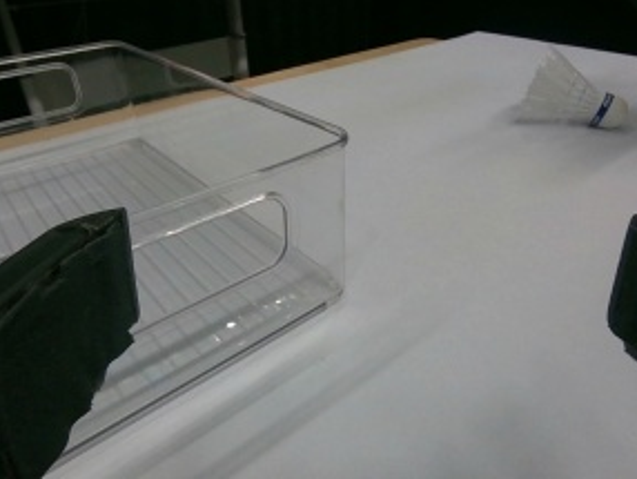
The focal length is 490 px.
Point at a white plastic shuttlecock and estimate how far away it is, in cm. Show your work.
Pixel: (562, 99)
Edges: (533, 81), (611, 128)
Span in the image = sqrt((611 - 533)**2 + (128 - 81)**2) = 91 px
Real span ~ 7.2 cm
Depth = focal length * real span / span in the image = 490 * 7.2 / 91 = 38.8 cm
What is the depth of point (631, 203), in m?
0.287
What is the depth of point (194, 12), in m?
1.849
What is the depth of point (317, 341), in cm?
19.9
